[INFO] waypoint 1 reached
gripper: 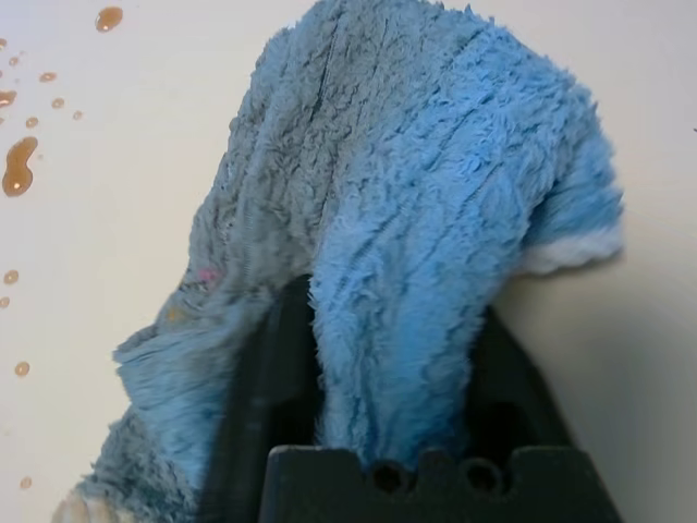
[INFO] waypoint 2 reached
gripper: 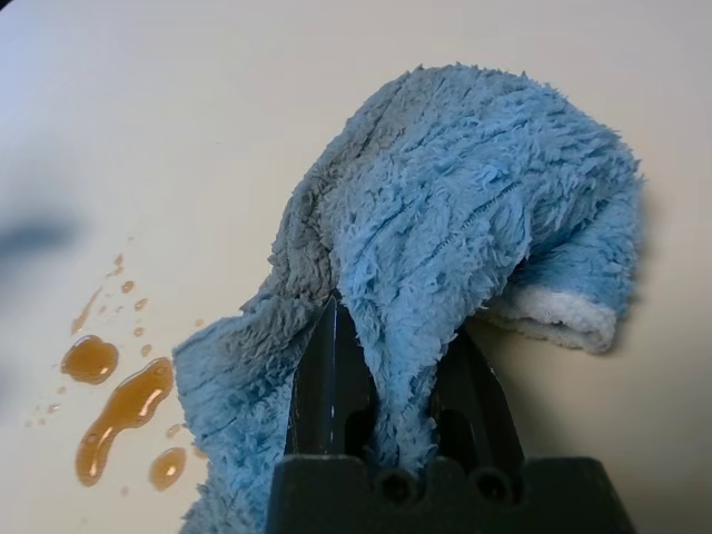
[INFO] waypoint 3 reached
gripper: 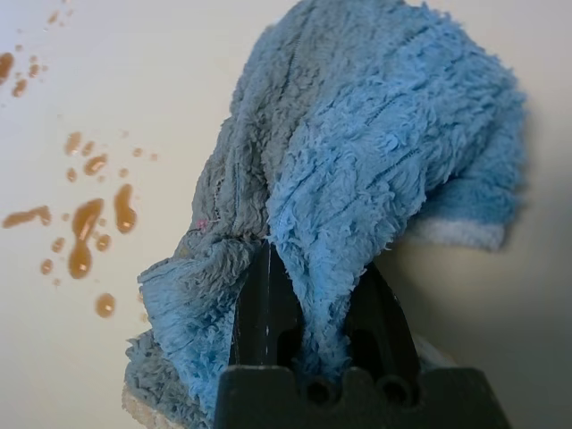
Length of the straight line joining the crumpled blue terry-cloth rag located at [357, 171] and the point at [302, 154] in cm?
1.5 cm
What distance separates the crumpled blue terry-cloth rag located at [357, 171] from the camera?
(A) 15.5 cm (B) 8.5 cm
B
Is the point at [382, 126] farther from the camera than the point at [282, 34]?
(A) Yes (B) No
B
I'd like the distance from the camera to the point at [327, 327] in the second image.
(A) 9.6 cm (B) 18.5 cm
A
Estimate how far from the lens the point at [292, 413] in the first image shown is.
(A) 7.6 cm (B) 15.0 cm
A
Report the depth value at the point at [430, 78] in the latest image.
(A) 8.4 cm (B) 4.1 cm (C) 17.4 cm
A
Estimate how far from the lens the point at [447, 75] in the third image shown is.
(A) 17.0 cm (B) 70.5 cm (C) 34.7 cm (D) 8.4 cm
D
